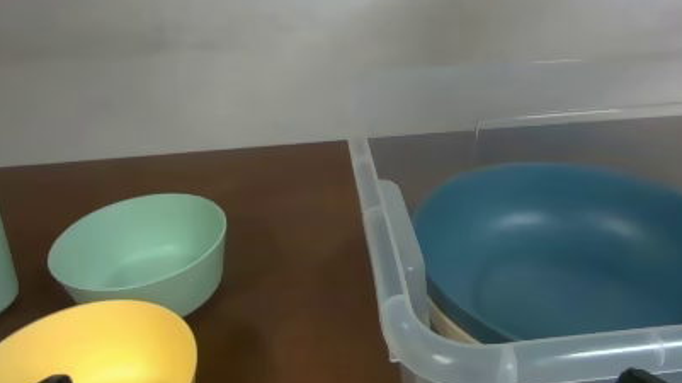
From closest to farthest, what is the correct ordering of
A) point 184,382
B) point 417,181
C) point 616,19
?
point 184,382 < point 417,181 < point 616,19

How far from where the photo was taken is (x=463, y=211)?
14.58 inches

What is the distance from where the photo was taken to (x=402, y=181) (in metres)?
0.41

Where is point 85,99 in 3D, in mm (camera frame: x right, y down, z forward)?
(-273, -98, 597)

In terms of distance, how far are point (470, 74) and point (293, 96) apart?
26.5 centimetres

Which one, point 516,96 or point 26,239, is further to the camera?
point 26,239

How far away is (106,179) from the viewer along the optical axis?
1.896 feet

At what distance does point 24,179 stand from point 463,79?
47.5cm

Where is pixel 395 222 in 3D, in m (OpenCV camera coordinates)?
(0.021, 0.012, 0.216)

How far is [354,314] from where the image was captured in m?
0.37

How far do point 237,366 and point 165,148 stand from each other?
0.36 meters

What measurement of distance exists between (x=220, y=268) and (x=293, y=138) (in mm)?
264

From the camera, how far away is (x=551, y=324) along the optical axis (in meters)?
0.33

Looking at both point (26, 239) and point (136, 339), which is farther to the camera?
point (26, 239)

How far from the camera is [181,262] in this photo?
423 mm

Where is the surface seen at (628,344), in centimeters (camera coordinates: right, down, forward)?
(8.6, 4.6, 16.2)

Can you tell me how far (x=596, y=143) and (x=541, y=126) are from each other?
4.6 centimetres

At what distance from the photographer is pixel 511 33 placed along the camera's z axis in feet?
1.91

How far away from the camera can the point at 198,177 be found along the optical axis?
0.56 m

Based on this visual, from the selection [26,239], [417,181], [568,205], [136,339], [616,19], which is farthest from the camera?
[616,19]

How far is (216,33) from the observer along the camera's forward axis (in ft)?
1.87

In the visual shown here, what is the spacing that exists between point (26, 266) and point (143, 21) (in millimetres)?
267
